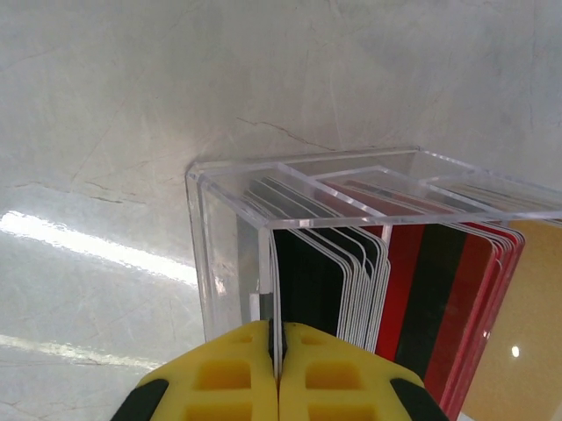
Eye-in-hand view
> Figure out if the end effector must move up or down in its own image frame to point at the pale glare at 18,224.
up
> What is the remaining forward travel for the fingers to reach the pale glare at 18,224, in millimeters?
36
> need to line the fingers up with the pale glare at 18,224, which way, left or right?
left
